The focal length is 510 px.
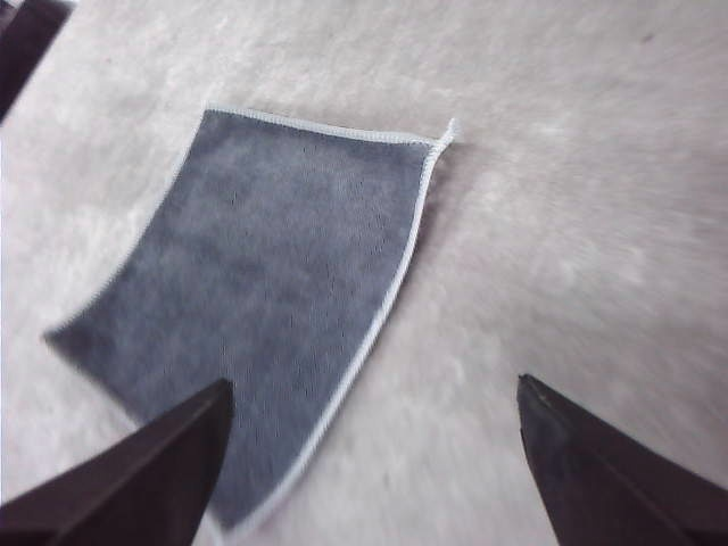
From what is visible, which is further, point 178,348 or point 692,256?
point 178,348

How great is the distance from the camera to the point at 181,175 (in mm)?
412

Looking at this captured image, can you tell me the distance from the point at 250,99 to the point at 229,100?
2.8 cm

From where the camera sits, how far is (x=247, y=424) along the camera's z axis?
27.9cm

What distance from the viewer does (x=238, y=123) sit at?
391 millimetres

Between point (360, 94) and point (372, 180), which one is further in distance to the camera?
point (360, 94)

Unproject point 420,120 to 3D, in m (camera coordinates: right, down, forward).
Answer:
(0.027, -0.090, 0.306)

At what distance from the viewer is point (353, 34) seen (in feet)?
1.22

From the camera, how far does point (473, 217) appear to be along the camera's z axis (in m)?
0.26

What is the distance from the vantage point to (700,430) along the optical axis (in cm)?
17.7

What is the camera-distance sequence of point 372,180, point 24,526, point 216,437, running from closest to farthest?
point 24,526
point 216,437
point 372,180

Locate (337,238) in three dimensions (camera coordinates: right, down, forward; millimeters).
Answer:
(-22, -20, 302)

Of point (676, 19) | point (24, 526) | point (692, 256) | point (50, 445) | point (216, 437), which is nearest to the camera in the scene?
point (24, 526)

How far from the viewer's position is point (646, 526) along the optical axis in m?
0.07

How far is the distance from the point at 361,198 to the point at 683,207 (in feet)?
0.54

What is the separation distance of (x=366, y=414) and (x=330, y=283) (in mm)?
79

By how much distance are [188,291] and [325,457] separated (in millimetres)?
165

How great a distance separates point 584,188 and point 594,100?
48 millimetres

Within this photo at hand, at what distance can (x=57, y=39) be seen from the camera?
74.2cm

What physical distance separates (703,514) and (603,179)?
18.7 cm

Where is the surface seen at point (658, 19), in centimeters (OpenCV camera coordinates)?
(13.6, -12.1, 24.8)

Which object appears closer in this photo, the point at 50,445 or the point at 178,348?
the point at 178,348

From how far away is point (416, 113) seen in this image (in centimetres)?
30.9
